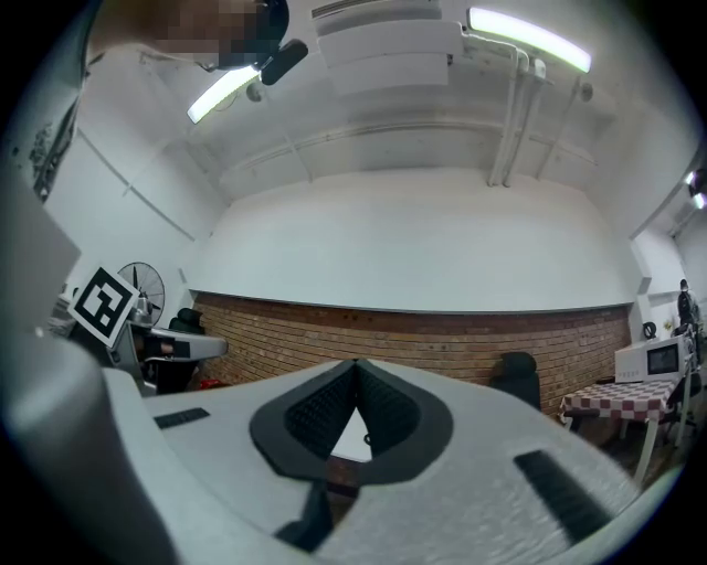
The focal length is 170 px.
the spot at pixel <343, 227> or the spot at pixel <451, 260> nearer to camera Closer: the spot at pixel <451, 260>
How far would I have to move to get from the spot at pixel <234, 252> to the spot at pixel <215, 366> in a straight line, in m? roughly 1.4 m
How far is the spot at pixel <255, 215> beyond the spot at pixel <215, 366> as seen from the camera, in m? The spot at pixel <255, 215> is 0.7 m farther back.
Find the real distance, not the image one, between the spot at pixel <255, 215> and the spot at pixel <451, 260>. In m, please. About 2.4 m.
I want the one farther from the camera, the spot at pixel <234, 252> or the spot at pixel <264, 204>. I'd go with the spot at pixel <264, 204>.
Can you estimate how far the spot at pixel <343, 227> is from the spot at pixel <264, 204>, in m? 1.5 m
